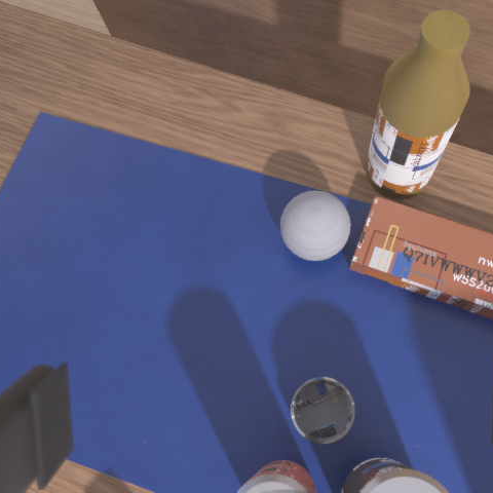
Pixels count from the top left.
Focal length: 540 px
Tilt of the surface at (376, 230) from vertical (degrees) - 90°
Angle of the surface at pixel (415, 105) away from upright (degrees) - 25°
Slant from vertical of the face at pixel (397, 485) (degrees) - 90°
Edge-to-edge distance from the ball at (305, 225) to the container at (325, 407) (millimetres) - 98 mm
